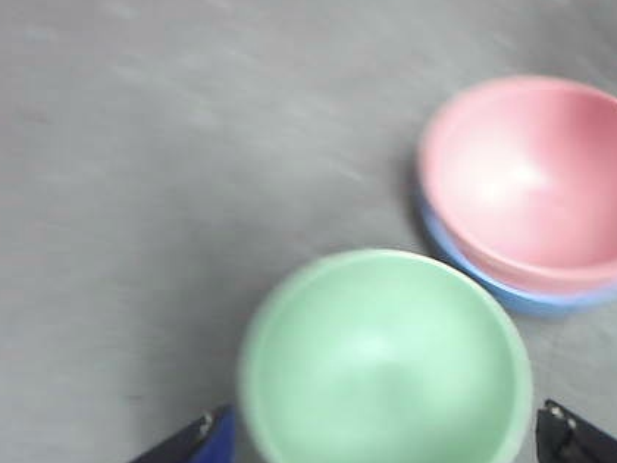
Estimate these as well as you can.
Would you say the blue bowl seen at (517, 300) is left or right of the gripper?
The blue bowl seen at (517, 300)? right.
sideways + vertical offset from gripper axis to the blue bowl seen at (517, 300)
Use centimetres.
The gripper should go 7.7 centimeters right and 7.1 centimeters down.
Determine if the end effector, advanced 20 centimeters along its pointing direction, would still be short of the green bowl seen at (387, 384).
Yes.
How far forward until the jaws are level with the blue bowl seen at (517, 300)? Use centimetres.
Around 25.0 centimeters forward.
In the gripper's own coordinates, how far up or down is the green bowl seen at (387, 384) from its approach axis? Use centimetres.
Move the gripper 13.4 centimeters down.
